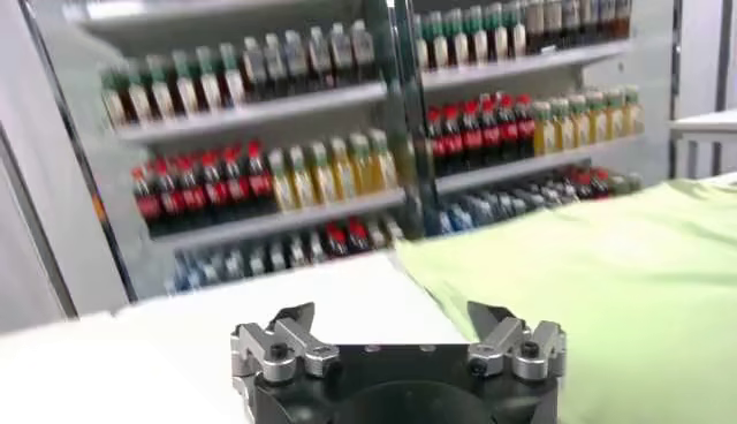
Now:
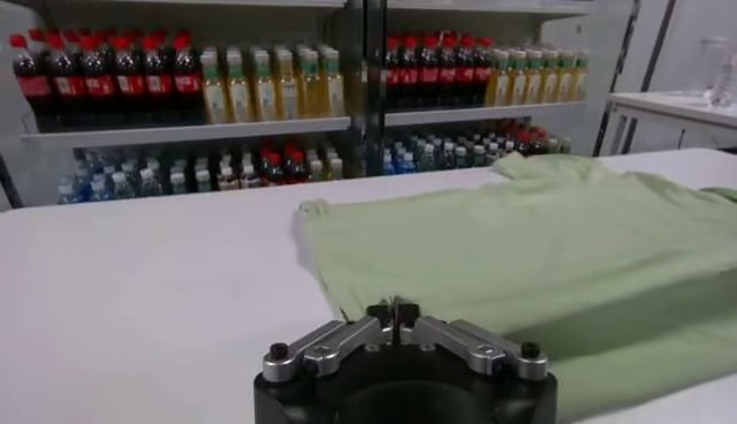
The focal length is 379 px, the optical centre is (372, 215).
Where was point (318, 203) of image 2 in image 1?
hidden
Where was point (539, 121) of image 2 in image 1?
[600, 161]
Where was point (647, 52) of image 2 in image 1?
[713, 70]
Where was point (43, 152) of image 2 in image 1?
[153, 256]
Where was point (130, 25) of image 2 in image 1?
[215, 144]
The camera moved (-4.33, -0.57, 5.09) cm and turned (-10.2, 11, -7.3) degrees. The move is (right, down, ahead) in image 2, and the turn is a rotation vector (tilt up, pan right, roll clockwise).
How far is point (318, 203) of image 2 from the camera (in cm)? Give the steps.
In image 1: hidden, so can't triangulate
Depth by eye ≈ 49.2 cm
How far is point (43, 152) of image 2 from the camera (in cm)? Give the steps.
In image 1: (153, 256)
Lens distortion: small
Without the rotation = (153, 256) rotated by (10.2, -11, 7.3) degrees = (42, 152)
Parallax in x = 42 - 43 = -1 px, too small to triangulate
Depth by eye ≈ 104.9 cm
